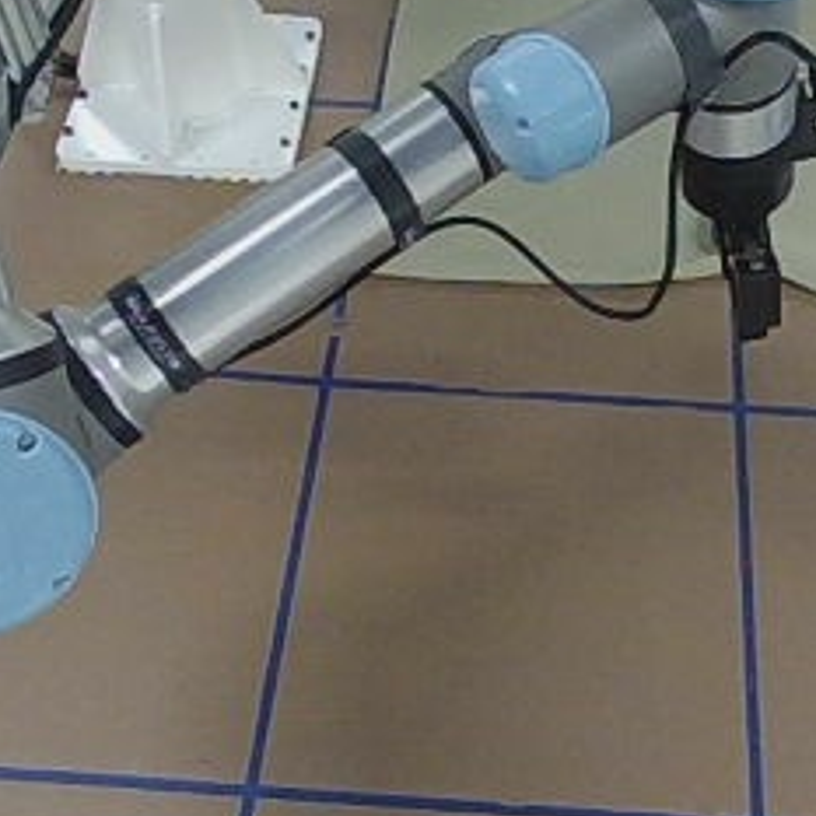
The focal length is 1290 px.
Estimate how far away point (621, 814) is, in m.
1.009
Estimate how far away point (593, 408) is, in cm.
123.2
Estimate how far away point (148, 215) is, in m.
1.380
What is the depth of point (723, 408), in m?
1.240
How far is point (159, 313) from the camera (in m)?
0.760
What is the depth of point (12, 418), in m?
0.593
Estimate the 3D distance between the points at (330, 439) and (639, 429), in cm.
29.0
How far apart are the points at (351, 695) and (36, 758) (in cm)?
25.4
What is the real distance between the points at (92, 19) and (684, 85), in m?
0.925
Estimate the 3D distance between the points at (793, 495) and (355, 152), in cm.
57.8
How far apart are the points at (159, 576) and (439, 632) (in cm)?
25.1
